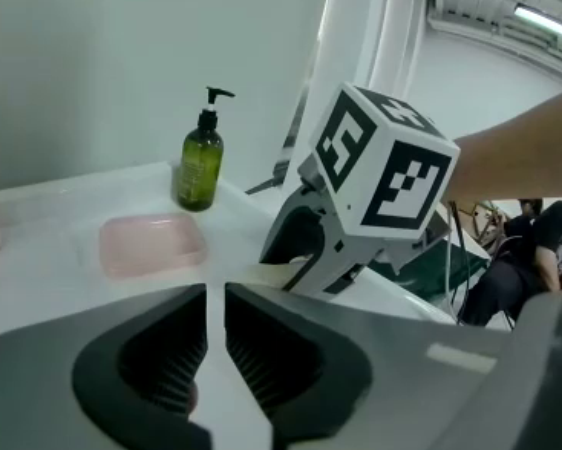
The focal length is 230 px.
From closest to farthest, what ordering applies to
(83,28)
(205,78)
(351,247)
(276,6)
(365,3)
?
(351,247), (83,28), (205,78), (276,6), (365,3)

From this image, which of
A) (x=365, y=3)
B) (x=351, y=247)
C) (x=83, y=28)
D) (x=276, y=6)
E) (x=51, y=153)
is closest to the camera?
(x=351, y=247)

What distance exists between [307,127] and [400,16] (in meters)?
1.49

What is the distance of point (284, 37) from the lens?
0.68m

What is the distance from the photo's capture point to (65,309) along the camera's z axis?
15.5 cm

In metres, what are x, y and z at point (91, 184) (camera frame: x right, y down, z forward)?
(-0.236, -0.043, 0.225)

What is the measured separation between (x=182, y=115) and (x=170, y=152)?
4.21 inches

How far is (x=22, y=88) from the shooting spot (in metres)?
0.18

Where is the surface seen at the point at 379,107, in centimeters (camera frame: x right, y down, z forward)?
(6.0, -6.5, 12.4)

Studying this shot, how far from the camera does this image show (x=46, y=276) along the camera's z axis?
0.15m

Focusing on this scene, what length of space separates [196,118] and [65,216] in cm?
46.2

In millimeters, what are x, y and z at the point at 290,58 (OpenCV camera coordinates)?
(68, -645, 780)

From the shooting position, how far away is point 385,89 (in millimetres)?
1706

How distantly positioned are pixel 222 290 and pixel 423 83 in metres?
4.20

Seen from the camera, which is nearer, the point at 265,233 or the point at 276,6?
the point at 265,233

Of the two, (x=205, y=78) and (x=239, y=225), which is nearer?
(x=239, y=225)

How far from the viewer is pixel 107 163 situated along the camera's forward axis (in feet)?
1.31

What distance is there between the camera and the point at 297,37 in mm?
750

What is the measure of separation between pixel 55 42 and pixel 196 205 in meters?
0.38

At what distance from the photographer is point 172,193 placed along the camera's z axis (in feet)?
1.08

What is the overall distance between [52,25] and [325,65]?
3.466ft

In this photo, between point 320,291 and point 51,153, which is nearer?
point 320,291

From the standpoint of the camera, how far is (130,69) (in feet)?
1.08
